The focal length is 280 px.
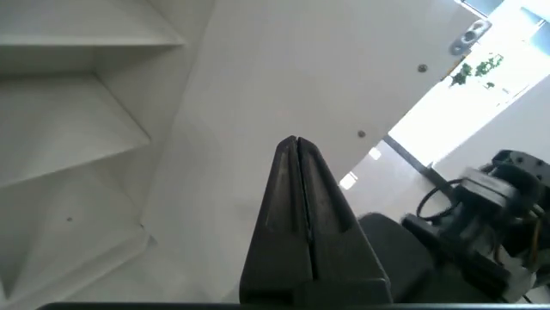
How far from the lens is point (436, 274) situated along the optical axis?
0.261 metres

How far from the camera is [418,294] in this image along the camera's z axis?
243 millimetres

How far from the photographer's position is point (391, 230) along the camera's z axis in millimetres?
287

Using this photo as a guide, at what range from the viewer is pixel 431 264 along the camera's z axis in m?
0.265

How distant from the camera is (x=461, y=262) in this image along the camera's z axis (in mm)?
265

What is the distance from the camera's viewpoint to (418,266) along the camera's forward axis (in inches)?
10.11

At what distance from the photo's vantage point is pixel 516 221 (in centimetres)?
26.5
